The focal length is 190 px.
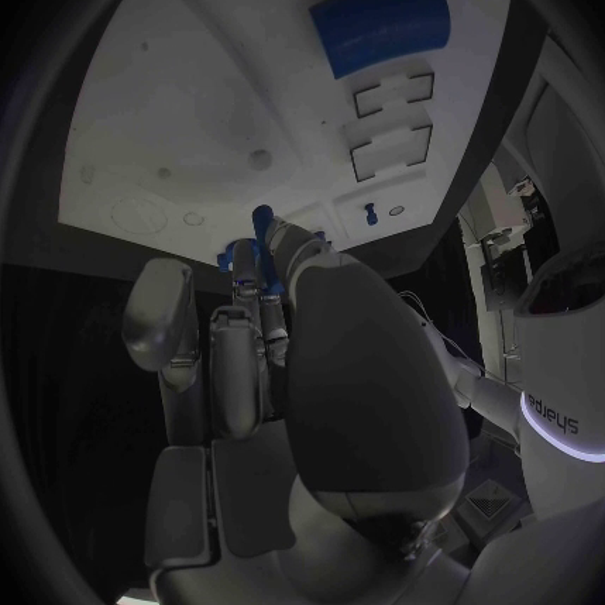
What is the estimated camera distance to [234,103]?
84 mm

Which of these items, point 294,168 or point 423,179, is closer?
point 294,168

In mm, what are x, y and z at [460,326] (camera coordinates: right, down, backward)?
(1157, 138, -1103)

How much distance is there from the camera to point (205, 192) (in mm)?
140

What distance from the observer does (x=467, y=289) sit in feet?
3.78

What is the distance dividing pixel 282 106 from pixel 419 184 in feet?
0.56

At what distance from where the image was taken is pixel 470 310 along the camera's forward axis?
109.9 centimetres

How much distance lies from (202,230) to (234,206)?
0.06 meters

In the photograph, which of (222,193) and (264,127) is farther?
(222,193)

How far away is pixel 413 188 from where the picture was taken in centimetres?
19.2

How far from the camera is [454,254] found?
1.18 meters

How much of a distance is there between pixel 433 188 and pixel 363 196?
10.8cm

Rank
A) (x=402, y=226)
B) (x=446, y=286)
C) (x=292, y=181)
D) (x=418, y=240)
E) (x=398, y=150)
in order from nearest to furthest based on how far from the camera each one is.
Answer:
(x=398, y=150) < (x=292, y=181) < (x=402, y=226) < (x=418, y=240) < (x=446, y=286)

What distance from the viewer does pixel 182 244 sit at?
8.89 inches

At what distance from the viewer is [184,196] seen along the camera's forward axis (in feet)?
0.45

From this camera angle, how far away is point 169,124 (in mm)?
79

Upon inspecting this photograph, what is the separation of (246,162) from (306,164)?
2.30 inches

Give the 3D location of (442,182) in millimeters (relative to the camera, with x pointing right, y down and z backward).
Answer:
(182, -128, -191)

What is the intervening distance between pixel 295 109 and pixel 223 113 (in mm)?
50

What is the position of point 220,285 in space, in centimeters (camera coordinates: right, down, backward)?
(-19.2, -3.2, -42.4)

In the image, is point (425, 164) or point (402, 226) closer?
point (425, 164)

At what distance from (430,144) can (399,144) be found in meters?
0.05

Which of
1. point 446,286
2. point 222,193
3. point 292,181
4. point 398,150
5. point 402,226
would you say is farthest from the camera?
point 446,286
